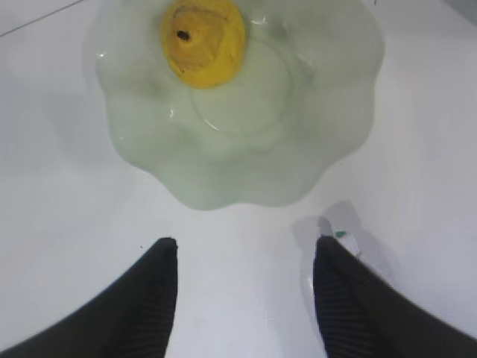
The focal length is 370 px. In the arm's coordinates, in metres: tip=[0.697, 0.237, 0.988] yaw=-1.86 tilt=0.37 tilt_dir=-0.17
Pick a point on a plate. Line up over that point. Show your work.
Plate: at (246, 149)
Going straight down, the gripper lands at: (253, 201)
Offset right in the image: about -0.006 m
Offset up in the image: about 0.047 m
Image right, in the arm's axes = (cos(yaw), sin(yaw)) = (cos(-1.86), sin(-1.86)) = (-0.285, -0.958)
Image up, in the arm's axes = (-sin(yaw), cos(yaw)) = (0.958, -0.285)
Move = offset right * image right + offset up * image up = -0.006 * (-0.285, -0.958) + 0.047 * (0.958, -0.285) = (0.047, -0.008) m
New position = tip + move = (0.697, 0.237) + (0.047, -0.008) = (0.744, 0.229) m
Distance to move = sqrt(0.047^2 + (-0.008)^2) = 0.048 m
Lined up already (within 0.02 m)? 0.048 >= 0.02, so no
